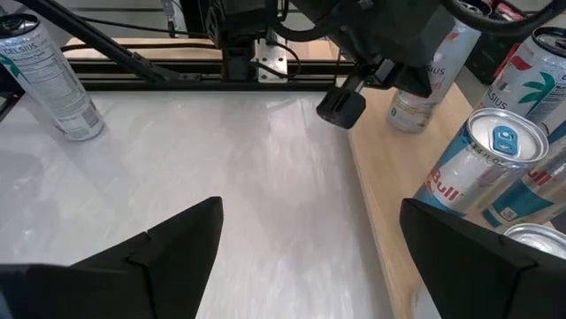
How far are the tips of the gripper jaws from the blue Red Bull can @ (531, 203)?
[A] 44.7 cm [B] 26.0 cm
Answer: B
